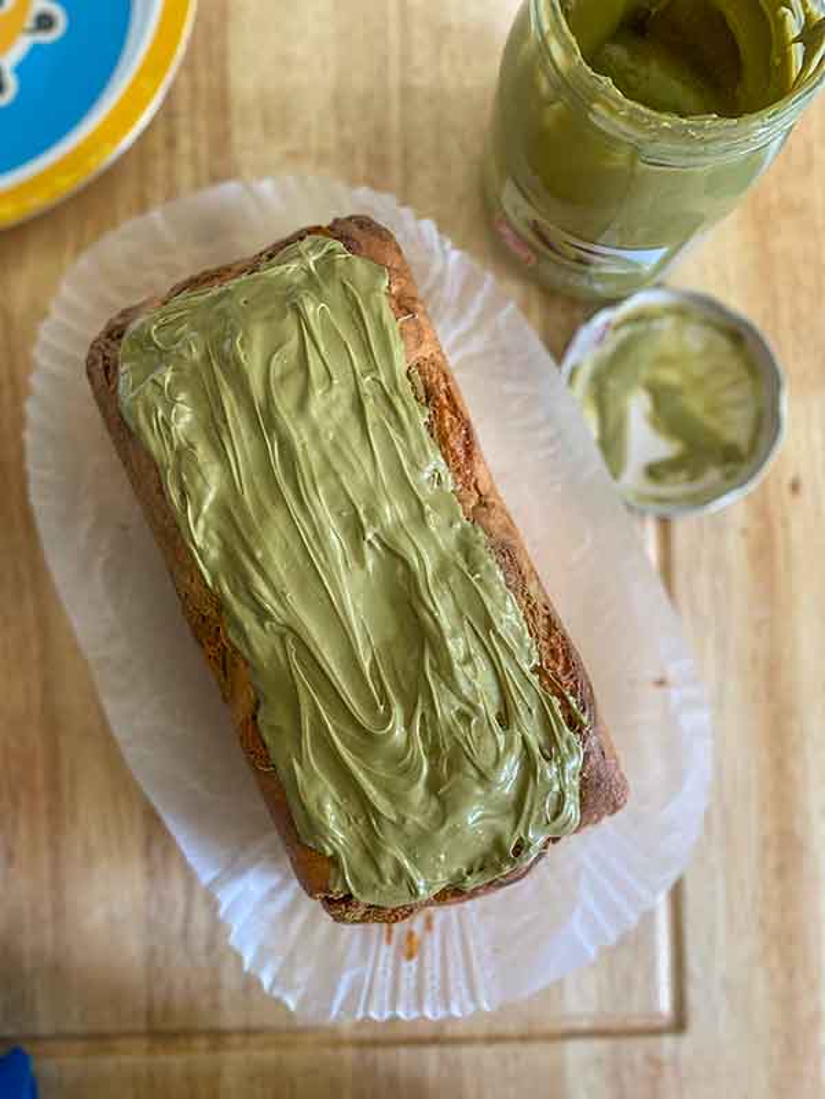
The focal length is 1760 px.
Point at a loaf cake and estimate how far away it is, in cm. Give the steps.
Location: (356, 573)
Edge pixels: (224, 271), (488, 886)
Span in the image = √((488 - 224)² + (886 - 271)²) = 669 px
Physical span ≈ 18.3 cm
Depth = focal length · physical span / span in the image = 1760 · 18.3 / 669 = 48.1 cm
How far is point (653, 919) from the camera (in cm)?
55.7
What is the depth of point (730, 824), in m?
0.557
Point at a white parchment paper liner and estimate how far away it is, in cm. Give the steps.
Location: (198, 720)
Edge pixels: (143, 219), (556, 974)
Span in the image = √((556 - 143)² + (974 - 219)²) = 861 px
Physical span ≈ 26.8 cm
Depth = focal length · physical span / span in the image = 1760 · 26.8 / 861 = 54.8 cm
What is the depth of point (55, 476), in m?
0.548
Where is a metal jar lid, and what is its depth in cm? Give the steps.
Location: (765, 394)
Edge pixels: (641, 293), (751, 488)
Span in the image = √((751 - 641)² + (488 - 293)²) = 224 px
Physical span ≈ 7.1 cm
Depth = focal length · physical span / span in the image = 1760 · 7.1 / 224 = 55.8 cm
